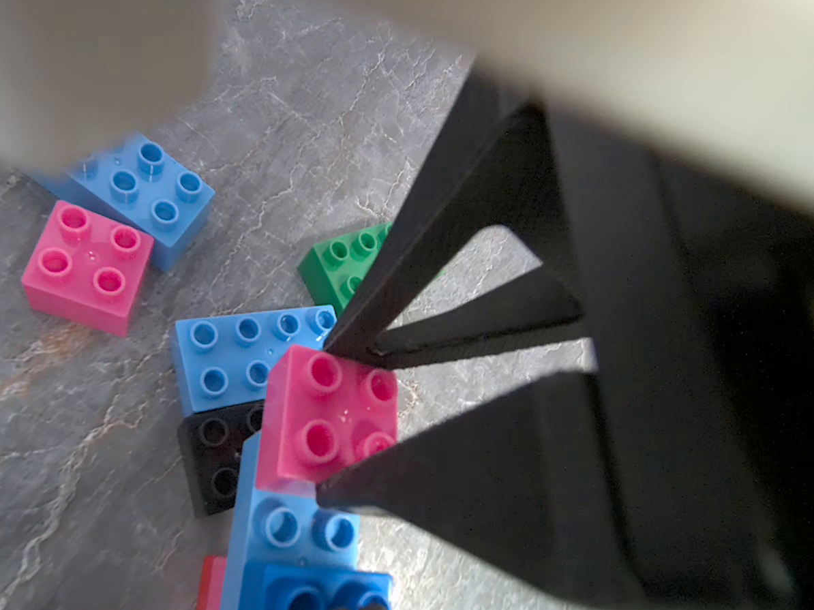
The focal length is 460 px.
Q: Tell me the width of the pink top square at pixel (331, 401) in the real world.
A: around 3.2 centimetres
